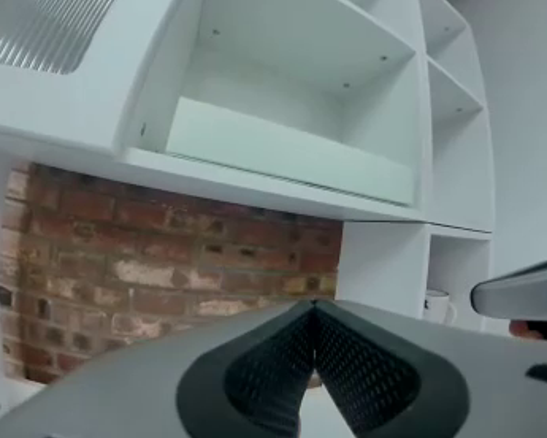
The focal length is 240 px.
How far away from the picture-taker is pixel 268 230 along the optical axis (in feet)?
1.89

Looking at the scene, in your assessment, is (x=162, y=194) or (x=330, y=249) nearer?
(x=162, y=194)

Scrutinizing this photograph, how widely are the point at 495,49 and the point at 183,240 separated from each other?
136.7 centimetres

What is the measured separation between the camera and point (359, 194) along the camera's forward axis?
0.932 feet

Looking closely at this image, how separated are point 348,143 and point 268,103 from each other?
0.676 ft

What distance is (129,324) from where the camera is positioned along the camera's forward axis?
18.85 inches

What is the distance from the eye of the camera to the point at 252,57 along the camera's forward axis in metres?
0.46

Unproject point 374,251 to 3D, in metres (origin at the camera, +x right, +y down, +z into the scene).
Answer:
(0.192, 0.066, 0.434)

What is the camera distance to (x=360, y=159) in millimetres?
282

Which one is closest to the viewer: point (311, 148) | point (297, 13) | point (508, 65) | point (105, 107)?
point (105, 107)

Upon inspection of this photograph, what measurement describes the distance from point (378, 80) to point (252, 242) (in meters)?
0.47

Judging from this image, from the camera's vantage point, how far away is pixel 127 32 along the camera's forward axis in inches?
6.76

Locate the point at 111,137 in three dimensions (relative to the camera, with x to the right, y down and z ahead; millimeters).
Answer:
(-136, -63, 177)

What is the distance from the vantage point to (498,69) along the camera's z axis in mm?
605

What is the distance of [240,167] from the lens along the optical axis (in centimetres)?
23.6

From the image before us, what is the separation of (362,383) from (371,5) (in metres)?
0.79

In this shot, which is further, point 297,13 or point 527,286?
point 297,13

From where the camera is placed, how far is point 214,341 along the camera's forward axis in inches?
2.74

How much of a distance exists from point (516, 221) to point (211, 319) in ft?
3.26

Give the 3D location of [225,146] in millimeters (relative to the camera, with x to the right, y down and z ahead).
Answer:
(-48, -70, 230)

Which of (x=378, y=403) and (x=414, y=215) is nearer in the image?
(x=378, y=403)

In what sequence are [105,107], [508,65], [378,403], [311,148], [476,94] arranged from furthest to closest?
[508,65], [476,94], [311,148], [105,107], [378,403]

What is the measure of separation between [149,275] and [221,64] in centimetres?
47.1
